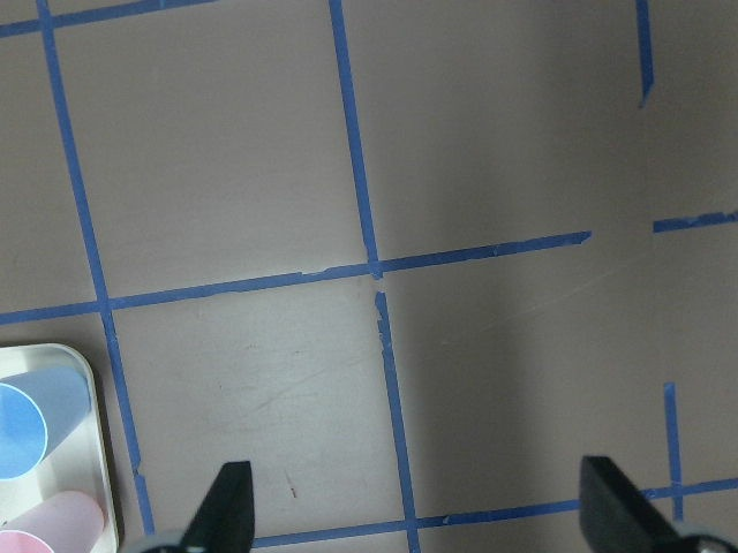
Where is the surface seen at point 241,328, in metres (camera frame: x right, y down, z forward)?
(-0.114, 0.044, 0.468)

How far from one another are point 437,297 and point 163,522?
327mm

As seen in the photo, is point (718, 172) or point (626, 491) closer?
point (626, 491)

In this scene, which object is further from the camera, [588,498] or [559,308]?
[559,308]

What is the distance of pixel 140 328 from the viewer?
47.1 cm

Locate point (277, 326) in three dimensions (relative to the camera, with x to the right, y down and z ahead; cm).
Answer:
(-8.3, 4.2, 46.8)

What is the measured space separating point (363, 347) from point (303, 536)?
0.187 m

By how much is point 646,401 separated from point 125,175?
19.34 inches

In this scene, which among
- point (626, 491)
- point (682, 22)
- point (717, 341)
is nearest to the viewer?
point (626, 491)

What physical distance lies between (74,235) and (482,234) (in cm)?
35.1

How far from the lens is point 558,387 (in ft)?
1.539

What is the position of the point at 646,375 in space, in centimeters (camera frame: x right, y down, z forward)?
(23.9, 8.4, 46.6)

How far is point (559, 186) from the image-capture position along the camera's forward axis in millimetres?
447

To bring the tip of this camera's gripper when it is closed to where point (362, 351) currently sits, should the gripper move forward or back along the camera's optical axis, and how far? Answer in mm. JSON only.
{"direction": "forward", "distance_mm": 309}

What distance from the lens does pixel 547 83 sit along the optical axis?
43.7cm

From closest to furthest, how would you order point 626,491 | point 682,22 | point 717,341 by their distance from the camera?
1. point 626,491
2. point 682,22
3. point 717,341

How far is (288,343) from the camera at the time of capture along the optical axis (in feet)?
1.540

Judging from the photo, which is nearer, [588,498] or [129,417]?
[588,498]

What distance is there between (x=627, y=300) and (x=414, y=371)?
193 mm

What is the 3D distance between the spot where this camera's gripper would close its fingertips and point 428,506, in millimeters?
360

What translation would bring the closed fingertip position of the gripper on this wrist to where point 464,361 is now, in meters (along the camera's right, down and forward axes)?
(0.068, 0.015, 0.308)

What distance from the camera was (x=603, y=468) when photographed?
13.6cm

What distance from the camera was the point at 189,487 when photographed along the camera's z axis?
1.602ft

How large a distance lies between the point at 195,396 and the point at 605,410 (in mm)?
364

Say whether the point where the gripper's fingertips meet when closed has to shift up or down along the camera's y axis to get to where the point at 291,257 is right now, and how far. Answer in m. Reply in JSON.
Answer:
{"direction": "up", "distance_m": 0.076}

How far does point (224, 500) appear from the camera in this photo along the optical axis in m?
0.123

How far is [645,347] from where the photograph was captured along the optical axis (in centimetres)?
46.3
